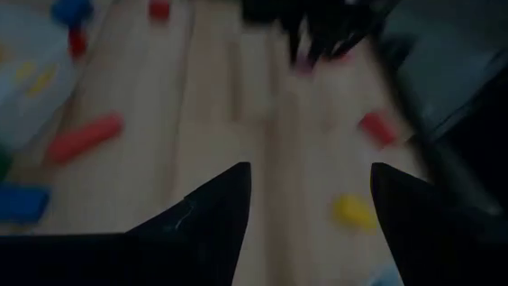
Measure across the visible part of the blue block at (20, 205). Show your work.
Real span ~ 3.5 cm
Endpoints: (19, 223), (22, 186)
Span in pixels = sqrt((22 - 19)**2 + (223 - 186)**2) = 37 px
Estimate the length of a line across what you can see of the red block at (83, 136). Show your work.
Real span ~ 2.5 cm
Endpoints: (79, 128), (89, 147)
Span in pixels = sqrt((89 - 79)**2 + (147 - 128)**2) = 21 px
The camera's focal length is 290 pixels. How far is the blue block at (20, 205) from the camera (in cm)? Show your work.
Distance = focal length * real span / span in pixels = 290 * 3.5 / 37 = 27.4 cm
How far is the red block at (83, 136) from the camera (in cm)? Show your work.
Distance = focal length * real span / span in pixels = 290 * 2.5 / 21 = 34.5 cm
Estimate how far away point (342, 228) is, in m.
0.380
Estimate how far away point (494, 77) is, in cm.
207.5
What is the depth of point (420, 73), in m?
2.314
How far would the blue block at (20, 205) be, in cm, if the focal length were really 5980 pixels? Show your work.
Distance = focal length * real span / span in pixels = 5980 * 3.5 / 37 = 565.7 cm
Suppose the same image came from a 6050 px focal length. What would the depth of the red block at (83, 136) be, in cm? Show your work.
Distance = focal length * real span / span in pixels = 6050 * 2.5 / 21 = 720.2 cm
